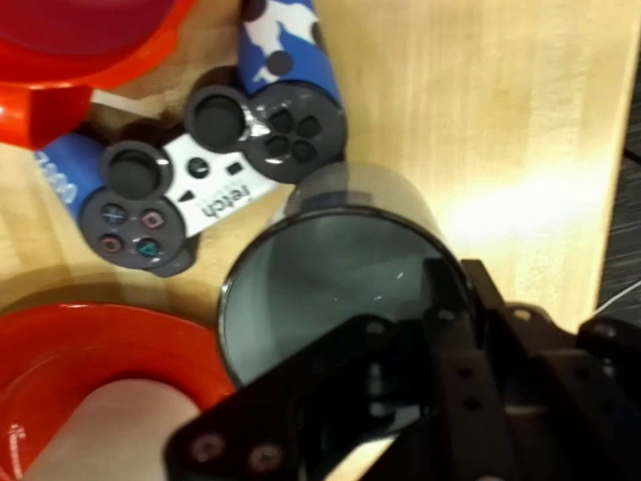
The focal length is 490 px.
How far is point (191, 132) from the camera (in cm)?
20.7
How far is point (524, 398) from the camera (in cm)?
10.8
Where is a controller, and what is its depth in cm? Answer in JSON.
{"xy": [147, 193], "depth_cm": 21.6}
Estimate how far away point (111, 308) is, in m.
0.273
